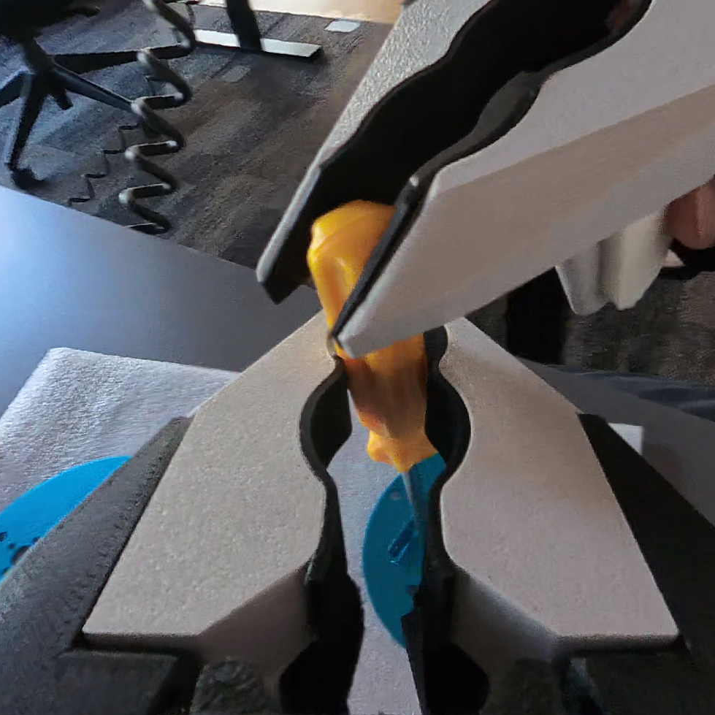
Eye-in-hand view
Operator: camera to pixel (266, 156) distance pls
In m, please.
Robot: 1.674
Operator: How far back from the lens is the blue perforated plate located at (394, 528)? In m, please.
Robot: 0.212
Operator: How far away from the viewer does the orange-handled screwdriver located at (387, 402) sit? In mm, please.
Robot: 115
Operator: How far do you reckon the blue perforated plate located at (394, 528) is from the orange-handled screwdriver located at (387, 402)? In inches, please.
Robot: 4.4
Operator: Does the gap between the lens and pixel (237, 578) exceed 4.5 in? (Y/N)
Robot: N
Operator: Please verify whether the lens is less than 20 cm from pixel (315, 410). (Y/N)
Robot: Y
